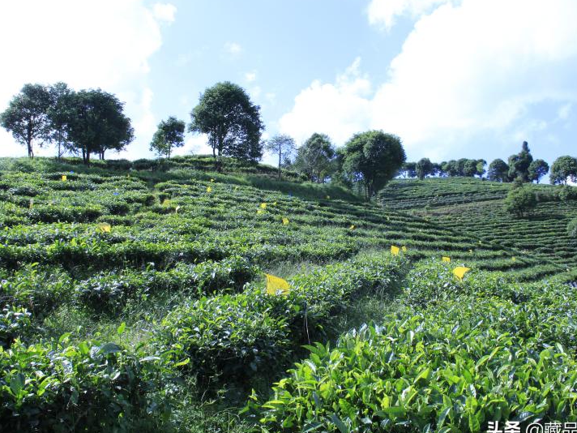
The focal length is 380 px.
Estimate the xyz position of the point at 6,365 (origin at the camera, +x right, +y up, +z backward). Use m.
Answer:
(-2.24, -1.18, -2.92)

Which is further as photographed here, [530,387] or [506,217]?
[506,217]

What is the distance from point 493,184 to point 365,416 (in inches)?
3181

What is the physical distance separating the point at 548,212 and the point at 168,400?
2297 inches

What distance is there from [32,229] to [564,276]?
24.5 metres

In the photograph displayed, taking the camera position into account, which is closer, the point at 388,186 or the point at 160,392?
the point at 160,392

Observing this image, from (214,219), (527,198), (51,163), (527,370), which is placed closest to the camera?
(527,370)

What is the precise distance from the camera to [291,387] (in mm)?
3642

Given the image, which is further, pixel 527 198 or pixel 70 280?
pixel 527 198

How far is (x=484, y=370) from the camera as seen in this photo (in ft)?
11.5

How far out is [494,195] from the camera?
2456 inches

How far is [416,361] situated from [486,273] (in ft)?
23.8

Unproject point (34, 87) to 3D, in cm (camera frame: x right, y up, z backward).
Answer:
(-2470, 1247, -3608)

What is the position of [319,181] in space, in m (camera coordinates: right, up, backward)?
(3.97, 4.51, -48.25)

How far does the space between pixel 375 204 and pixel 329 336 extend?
29.6m

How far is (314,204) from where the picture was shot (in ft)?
79.6

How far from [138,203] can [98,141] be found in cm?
1827

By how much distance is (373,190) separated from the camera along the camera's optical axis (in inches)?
1696

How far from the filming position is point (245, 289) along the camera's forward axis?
583 cm

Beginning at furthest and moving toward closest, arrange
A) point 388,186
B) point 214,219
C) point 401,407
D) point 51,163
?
point 388,186 > point 51,163 > point 214,219 > point 401,407

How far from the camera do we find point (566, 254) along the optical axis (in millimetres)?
35291

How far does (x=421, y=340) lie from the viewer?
155 inches

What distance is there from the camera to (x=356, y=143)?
42122mm
